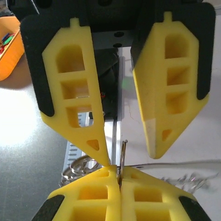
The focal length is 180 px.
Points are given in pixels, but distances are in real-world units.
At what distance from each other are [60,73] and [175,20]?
0.166 ft

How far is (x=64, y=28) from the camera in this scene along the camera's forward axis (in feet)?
0.227

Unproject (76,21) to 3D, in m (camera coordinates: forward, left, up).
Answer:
(0.069, 0.013, 0.034)

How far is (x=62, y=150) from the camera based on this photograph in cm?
42.3

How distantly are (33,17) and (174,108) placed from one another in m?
0.073

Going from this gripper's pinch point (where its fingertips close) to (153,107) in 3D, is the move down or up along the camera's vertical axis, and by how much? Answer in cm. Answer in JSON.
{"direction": "up", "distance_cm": 3.5}

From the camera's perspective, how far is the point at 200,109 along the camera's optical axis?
0.081 meters

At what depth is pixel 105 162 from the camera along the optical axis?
0.085 metres

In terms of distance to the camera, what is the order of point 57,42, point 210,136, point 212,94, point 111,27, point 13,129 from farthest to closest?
1. point 13,129
2. point 212,94
3. point 210,136
4. point 111,27
5. point 57,42

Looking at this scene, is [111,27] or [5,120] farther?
[5,120]

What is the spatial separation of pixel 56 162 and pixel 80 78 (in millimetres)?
379

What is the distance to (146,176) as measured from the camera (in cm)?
7.9

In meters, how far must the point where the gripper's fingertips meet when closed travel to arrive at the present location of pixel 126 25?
0.084

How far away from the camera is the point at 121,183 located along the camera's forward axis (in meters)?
0.072

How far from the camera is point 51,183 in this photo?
39.2 centimetres

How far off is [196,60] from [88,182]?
0.068 metres

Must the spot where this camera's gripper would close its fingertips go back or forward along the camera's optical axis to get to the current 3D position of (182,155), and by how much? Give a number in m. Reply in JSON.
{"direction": "forward", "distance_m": 0.257}

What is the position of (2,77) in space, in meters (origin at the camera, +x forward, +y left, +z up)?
(0.579, 0.338, 0.103)

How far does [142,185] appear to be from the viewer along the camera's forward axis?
7.1cm

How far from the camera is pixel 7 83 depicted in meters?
0.585

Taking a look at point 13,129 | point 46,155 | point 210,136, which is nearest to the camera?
point 210,136

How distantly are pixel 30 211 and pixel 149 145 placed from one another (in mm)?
384

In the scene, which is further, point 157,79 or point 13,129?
point 13,129

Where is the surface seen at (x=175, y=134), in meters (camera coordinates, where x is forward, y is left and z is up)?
(0.083, -0.030, -0.011)

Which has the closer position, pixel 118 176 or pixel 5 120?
pixel 118 176

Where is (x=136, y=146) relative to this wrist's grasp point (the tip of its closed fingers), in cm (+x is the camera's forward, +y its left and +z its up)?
(28.9, -5.0, -4.3)
